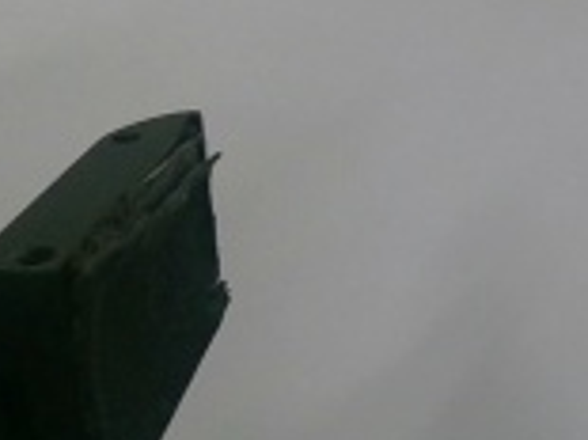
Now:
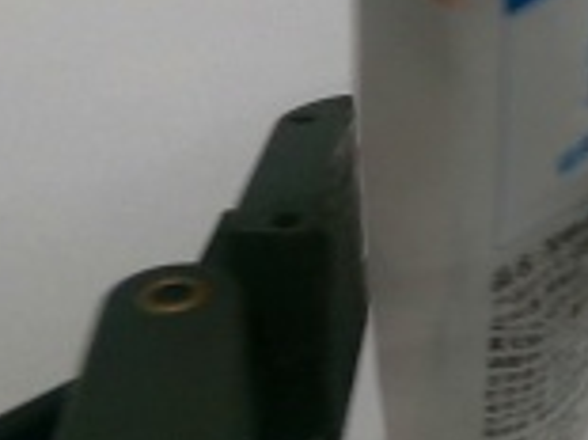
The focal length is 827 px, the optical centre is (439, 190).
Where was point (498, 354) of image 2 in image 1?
moved
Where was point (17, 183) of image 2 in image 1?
out of view
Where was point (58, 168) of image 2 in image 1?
out of view
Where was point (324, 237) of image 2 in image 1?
on the gripper
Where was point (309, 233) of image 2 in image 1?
on the gripper
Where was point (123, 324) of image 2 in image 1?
on the gripper
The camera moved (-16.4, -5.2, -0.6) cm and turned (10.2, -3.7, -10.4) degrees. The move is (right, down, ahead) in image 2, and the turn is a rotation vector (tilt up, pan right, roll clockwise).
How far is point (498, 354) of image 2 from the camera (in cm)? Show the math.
Match in image 1: it moved, so can't triangulate
Depth ~ 9.5 cm
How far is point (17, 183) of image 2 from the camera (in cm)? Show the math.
Match in image 1: out of view, so can't triangulate
Depth ~ 23.3 cm
